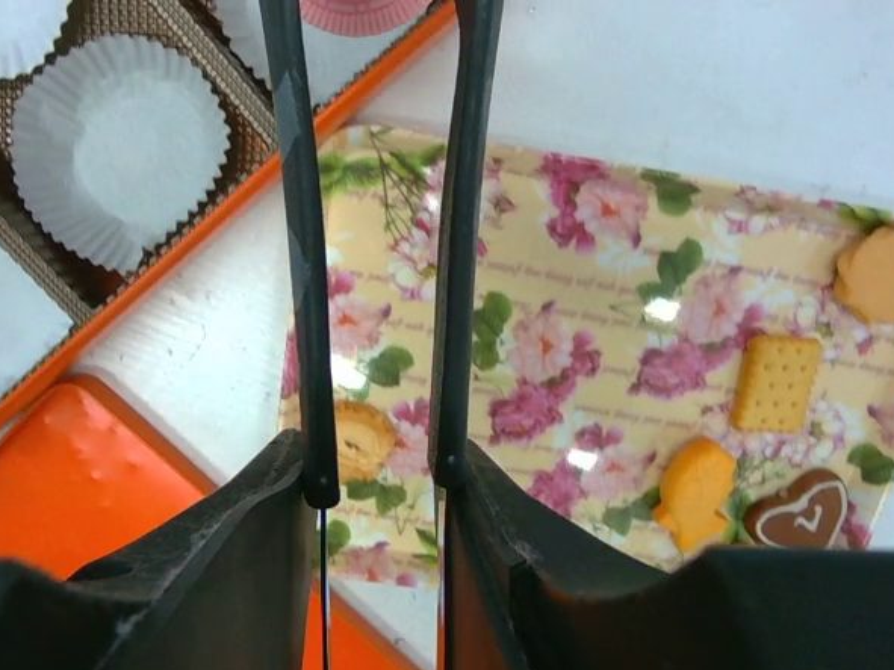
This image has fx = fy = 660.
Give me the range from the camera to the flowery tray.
29.5 cm

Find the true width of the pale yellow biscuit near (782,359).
3.4 cm

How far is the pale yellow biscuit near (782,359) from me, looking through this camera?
29.9 cm

